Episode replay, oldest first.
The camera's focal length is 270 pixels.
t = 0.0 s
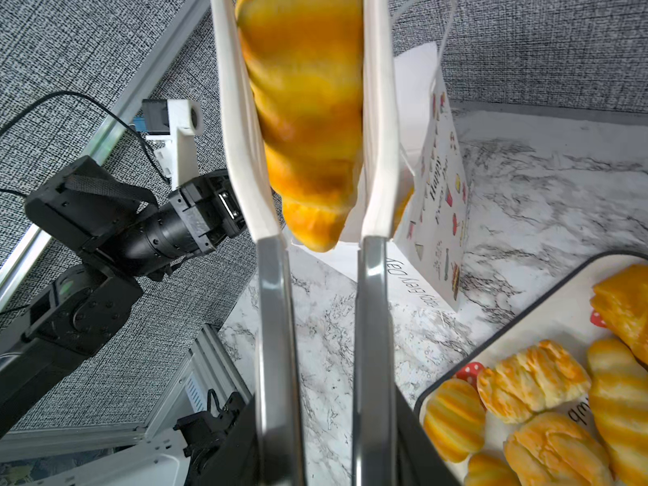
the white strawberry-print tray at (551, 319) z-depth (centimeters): 34.9
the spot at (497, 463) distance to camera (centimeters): 32.0
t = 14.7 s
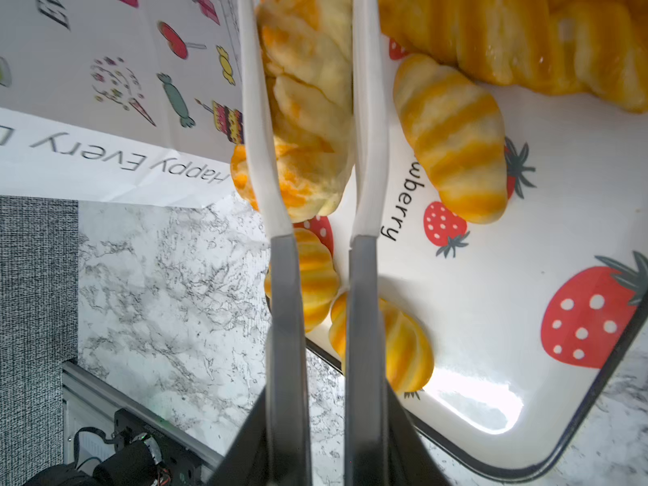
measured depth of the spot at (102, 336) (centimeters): 49.8
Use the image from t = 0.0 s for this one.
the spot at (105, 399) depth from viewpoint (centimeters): 65.5
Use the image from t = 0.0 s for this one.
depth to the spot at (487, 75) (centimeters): 49.7
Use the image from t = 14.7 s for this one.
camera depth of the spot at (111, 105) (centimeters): 17.8
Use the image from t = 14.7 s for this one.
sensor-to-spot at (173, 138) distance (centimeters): 21.3
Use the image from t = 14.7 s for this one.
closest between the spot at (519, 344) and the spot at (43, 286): spot at (519, 344)
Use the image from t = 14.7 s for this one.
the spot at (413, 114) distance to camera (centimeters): 19.7
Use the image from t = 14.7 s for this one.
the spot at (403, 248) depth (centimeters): 23.6
